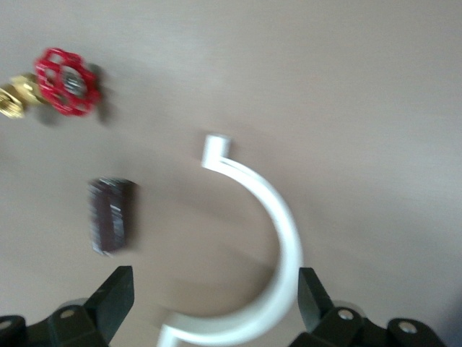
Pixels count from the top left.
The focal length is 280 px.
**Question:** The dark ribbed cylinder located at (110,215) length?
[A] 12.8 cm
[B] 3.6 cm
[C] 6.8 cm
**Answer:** C

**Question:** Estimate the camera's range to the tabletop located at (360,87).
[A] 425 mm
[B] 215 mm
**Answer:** B

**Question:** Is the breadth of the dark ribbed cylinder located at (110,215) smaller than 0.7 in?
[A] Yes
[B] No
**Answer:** B

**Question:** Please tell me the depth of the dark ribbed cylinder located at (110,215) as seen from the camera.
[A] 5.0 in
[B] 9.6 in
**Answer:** B

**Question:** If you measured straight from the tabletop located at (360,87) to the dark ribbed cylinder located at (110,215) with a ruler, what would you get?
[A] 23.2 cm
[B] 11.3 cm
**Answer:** A

